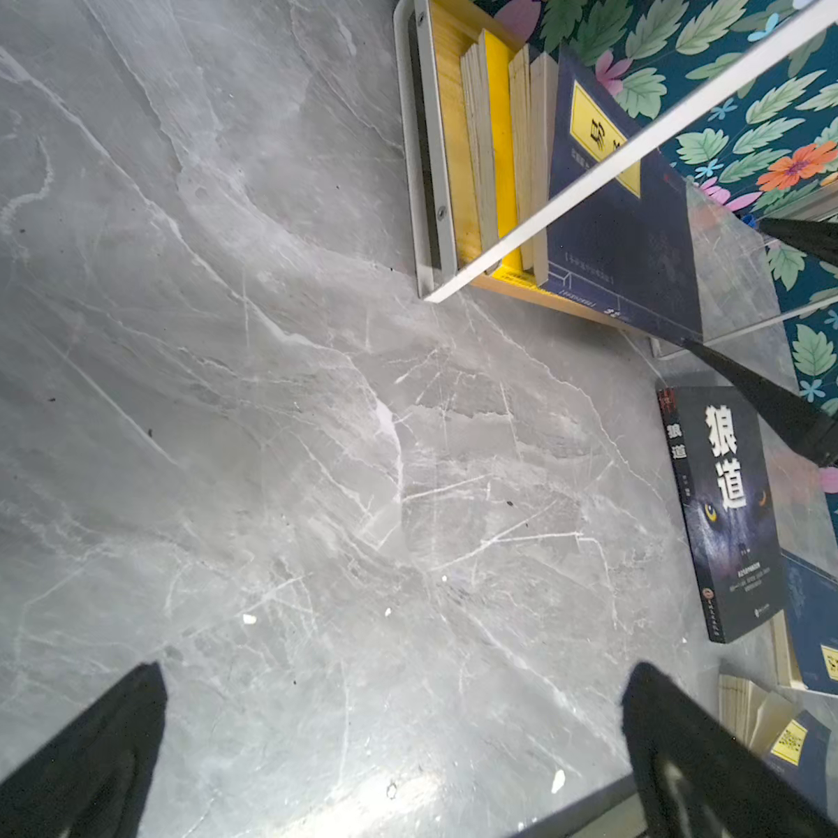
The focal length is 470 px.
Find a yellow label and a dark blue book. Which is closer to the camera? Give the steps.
Yellow label: at (593, 129), depth ~ 29.3 cm
Dark blue book: at (812, 633), depth ~ 49.4 cm
Depths: 29.3 < 49.4
Closer to the camera: yellow label
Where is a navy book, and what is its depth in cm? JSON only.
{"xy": [714, 443], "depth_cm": 44.5}
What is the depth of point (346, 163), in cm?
27.9
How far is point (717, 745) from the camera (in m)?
0.069
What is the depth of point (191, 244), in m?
0.216
